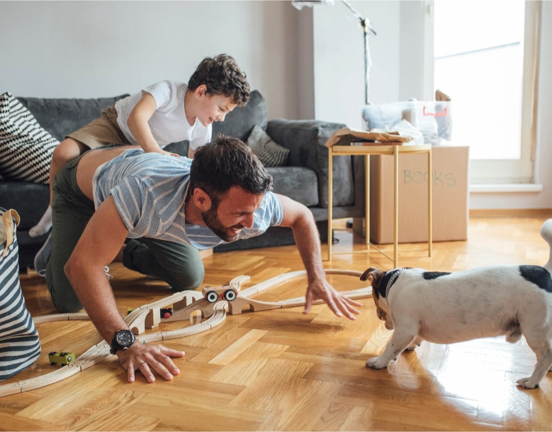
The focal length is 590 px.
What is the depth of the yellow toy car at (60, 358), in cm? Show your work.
Edges: (48, 358), (75, 358)
True size ≈ 6.4 cm
Size in the image = 75 − 48 = 27 px
Distance from the camera = focal length × true size ÷ size in the image = 590 × 6.4 ÷ 27 = 139.9 cm
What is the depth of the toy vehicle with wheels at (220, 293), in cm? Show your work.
Edges: (203, 295), (238, 292)
True size ≈ 10.5 cm
Size in the image = √((238 − 203)² + (295 − 292)²) = 35 px
Distance from the camera = focal length × true size ÷ size in the image = 590 × 10.5 ÷ 35 = 177.0 cm
